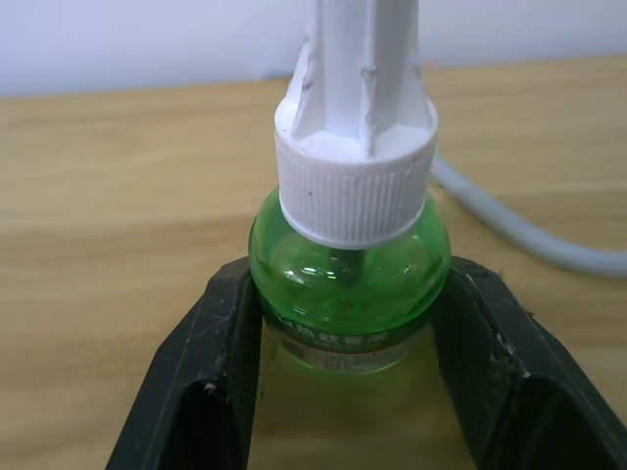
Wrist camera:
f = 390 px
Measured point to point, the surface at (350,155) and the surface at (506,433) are 5.1 cm apart.
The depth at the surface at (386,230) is 6.1 cm.
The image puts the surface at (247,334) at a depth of 7.2 cm.
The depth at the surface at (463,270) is 7.7 cm.
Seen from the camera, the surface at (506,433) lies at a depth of 6.1 cm.
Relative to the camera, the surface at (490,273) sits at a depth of 7.6 cm.
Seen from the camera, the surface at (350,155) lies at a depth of 5.5 cm.
